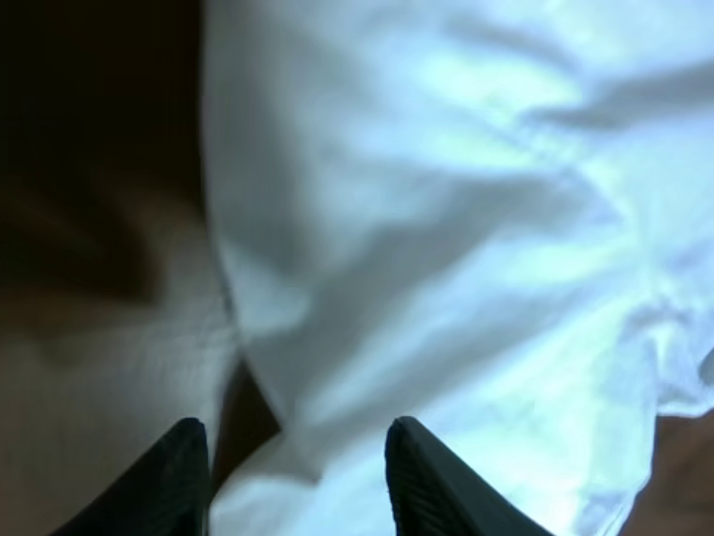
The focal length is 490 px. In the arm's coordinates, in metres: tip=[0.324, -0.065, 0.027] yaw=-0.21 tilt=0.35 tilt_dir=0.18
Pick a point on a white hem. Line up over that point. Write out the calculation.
White hem: pixel (632, 467)
Going straight down, the gripper lands at: (248, 353)
Offset right in the picture ≈ 0.158 m
Offset up in the picture ≈ -0.077 m
Picture right, in the arm's axes = (cos(yaw), sin(yaw)) = (cos(-0.21), sin(-0.21)) = (0.978, -0.208)
Picture up, in the arm's axes = (-sin(yaw), cos(yaw)) = (0.208, 0.978)
Move = offset right × picture right + offset up × picture up = 0.158 × (0.978, -0.208) + (-0.077) × (0.208, 0.978) = (0.139, -0.108) m
New position = tip + move = (0.324, -0.065) + (0.139, -0.108) = (0.463, -0.173) m
Distance to move = √(0.139² + (-0.108)²) = 0.176 m
Lined up already (within 0.02 m)? 0.176 ≥ 0.02, so no
